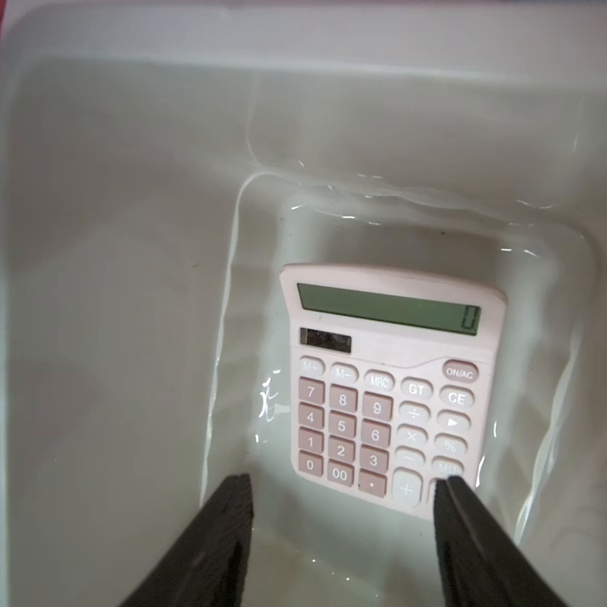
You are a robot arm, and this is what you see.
Along the viewing direction, how far away is the calculator (mm)? Roughly 181 mm.
Width of the calculator please. Report lengths in mm. Roughly 114 mm.
